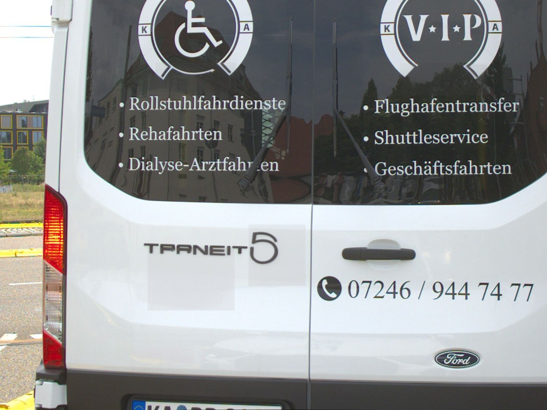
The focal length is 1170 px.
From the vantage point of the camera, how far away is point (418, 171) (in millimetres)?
3854

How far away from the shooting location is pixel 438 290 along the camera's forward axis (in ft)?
12.5

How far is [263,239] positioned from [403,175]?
0.51 m

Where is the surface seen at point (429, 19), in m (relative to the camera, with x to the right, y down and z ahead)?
(0.51, -0.60, 3.81)

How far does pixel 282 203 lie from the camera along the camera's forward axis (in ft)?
12.5

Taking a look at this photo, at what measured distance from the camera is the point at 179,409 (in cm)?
387

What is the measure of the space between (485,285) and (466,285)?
60 mm

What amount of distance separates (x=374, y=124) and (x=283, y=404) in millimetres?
947

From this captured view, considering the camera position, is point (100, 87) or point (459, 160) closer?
point (459, 160)

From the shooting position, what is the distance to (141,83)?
384cm

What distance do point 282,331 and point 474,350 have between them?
0.62 m

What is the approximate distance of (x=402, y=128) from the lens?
12.4ft

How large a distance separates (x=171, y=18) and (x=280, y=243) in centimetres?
83

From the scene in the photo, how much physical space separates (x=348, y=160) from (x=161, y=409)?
1010mm

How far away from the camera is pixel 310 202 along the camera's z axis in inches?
150

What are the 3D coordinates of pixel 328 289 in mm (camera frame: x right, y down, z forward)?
(178, 276, 3831)

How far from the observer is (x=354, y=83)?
3845mm

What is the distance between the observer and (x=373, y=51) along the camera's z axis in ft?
12.6

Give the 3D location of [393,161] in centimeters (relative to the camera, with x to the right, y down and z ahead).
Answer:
(39, -14, 378)
